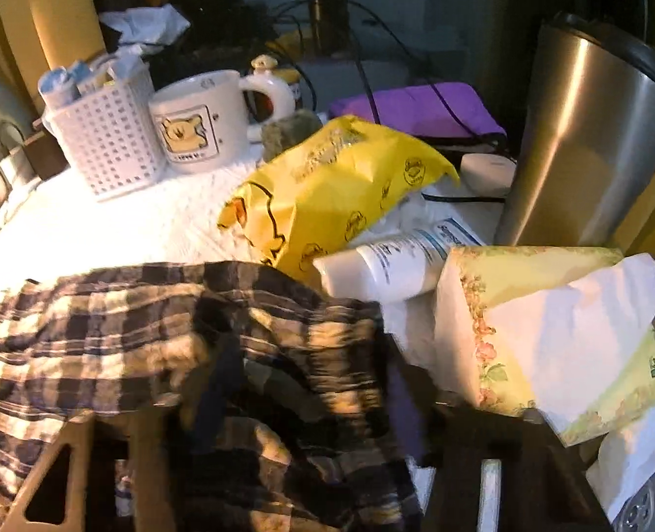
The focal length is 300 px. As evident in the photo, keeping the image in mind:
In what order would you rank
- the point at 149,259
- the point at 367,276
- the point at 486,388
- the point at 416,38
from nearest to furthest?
the point at 486,388
the point at 367,276
the point at 149,259
the point at 416,38

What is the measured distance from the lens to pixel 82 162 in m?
0.205

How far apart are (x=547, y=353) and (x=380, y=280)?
80 millimetres

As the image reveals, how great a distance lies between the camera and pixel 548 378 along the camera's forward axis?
7.0cm

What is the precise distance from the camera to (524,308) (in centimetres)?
8.5

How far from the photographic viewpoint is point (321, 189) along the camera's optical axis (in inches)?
5.67

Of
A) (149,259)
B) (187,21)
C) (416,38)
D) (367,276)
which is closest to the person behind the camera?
(367,276)

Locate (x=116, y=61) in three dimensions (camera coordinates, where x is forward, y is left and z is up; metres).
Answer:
(0.172, 0.186, 0.185)

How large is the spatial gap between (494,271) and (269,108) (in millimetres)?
257

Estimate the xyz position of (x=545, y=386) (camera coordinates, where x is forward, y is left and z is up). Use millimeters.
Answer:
(69, -68, -37)

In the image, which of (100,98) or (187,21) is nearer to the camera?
(100,98)

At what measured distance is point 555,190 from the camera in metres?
0.118

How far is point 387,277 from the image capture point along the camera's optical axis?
0.137m

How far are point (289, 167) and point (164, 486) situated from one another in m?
0.155

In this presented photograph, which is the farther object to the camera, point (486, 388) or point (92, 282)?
point (92, 282)

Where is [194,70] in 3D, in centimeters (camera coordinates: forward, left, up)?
(27.7, 15.5, 23.3)

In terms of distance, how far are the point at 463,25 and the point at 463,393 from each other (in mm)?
554

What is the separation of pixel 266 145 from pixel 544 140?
196 mm

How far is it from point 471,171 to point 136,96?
0.297 metres

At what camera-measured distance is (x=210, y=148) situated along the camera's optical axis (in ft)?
0.803

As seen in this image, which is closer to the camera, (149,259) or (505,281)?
(505,281)

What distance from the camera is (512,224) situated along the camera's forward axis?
0.158 m

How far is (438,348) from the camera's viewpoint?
0.134 metres
